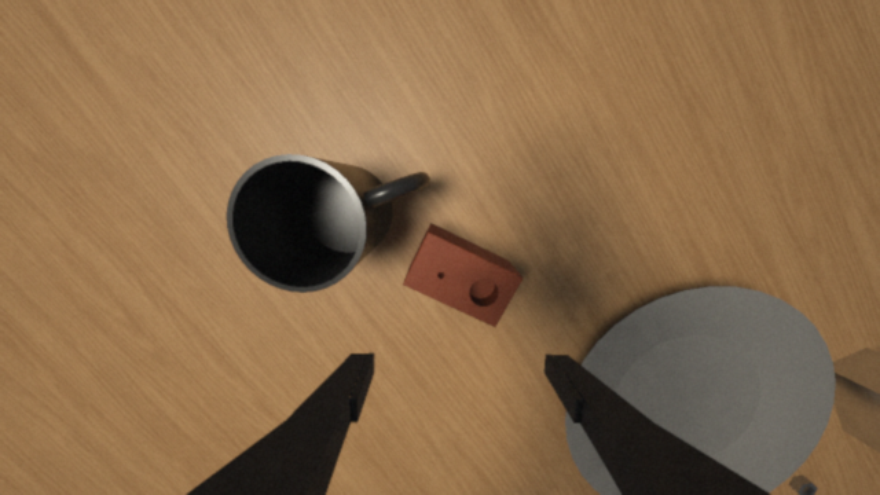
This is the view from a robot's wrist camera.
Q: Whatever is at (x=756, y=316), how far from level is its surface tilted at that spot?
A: approx. 14°
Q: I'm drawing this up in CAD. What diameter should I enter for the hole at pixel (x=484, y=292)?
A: approx. 2.0cm
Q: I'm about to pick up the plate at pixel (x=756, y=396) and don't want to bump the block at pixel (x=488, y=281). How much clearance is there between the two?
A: approx. 9.2cm
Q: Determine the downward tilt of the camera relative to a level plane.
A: approx. 78°
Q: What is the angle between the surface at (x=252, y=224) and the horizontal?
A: approx. 90°
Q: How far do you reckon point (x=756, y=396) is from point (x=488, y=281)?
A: approx. 27.6cm
